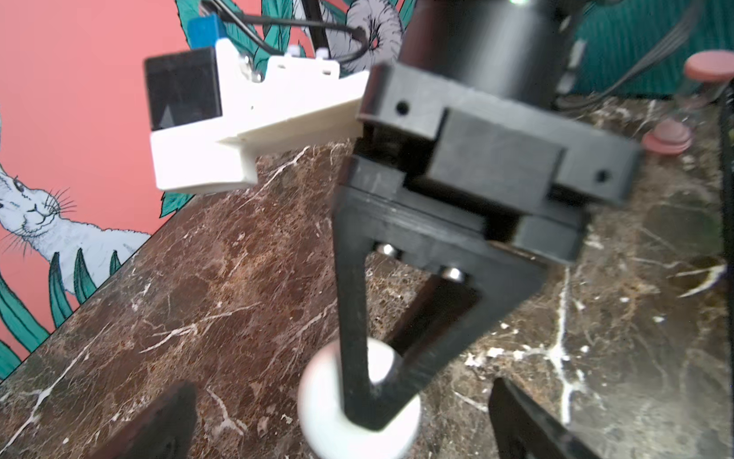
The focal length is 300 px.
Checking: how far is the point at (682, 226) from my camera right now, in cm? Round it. Roughly 36cm.
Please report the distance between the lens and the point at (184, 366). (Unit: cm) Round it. Roughly 35cm.
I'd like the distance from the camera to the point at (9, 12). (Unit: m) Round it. The depth is 0.32m.
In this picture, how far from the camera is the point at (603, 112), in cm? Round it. Looks like 48cm.
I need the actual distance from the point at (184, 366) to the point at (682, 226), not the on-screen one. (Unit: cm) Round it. Just about 58cm.
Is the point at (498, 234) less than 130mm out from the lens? yes
